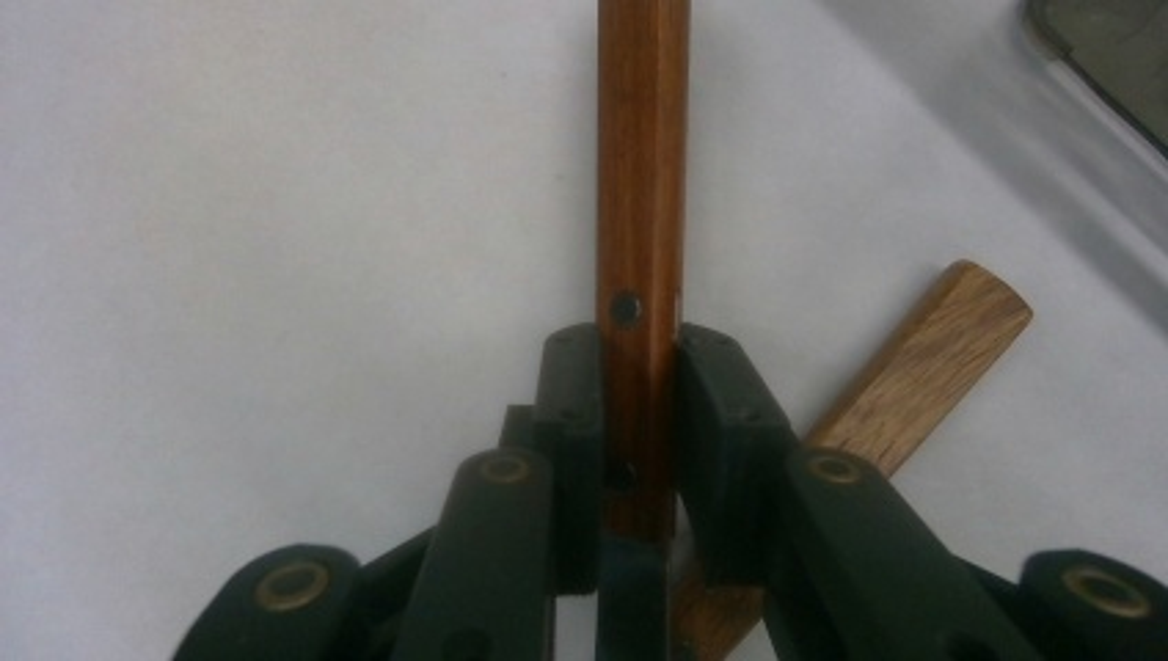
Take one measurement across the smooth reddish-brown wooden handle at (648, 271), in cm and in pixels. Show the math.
Actual span ≈ 1.1 cm
Edges: (599, 271), (679, 271)
Apparent span = 679 − 599 = 80 px
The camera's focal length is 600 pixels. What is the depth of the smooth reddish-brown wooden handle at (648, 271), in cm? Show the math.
Depth = focal length × actual span ÷ apparent span = 600 × 1.1 ÷ 80 = 8.2 cm
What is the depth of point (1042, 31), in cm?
11.8
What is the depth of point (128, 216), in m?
0.124
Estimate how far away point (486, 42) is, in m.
0.125
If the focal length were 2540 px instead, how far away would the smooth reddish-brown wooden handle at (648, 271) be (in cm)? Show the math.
Depth = focal length × actual span ÷ apparent span = 2540 × 1.1 ÷ 80 = 34.9 cm
